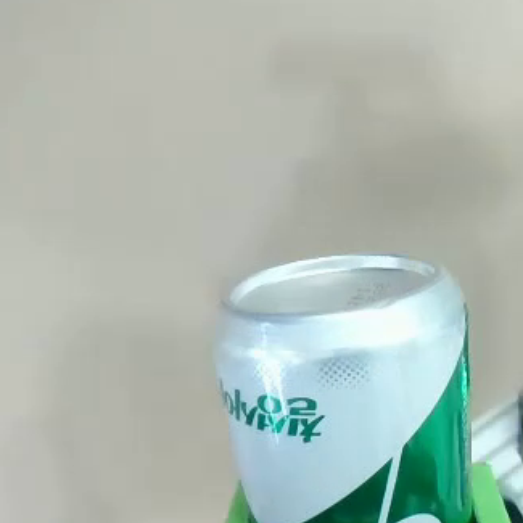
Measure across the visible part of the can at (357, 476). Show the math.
True span ≈ 4.8 cm
Edge pixels: (241, 479), (467, 474)
Apparent span = sqrt((467 - 241)^2 + (479 - 474)^2) = 226 px
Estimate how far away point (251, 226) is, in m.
0.299
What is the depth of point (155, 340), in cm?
31.5
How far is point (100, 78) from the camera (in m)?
0.264
